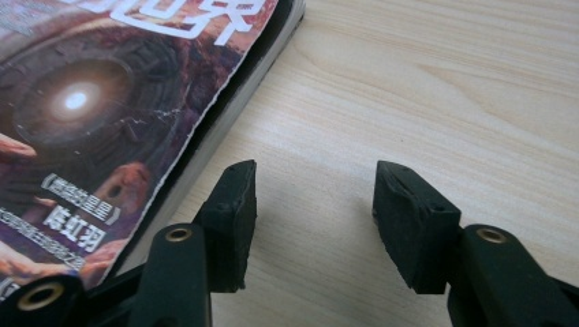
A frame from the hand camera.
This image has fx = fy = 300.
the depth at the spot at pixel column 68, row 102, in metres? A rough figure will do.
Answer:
Close to 0.13 metres.
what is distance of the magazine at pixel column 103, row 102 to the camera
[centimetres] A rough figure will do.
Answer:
About 13 centimetres.
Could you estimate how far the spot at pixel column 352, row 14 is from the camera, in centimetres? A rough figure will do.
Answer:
Its depth is about 17 centimetres.
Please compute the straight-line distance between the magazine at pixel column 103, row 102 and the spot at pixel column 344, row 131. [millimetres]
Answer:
Around 105 millimetres.
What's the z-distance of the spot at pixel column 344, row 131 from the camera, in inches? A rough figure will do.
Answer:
5 inches, roughly.
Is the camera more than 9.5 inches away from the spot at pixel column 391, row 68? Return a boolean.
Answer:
False
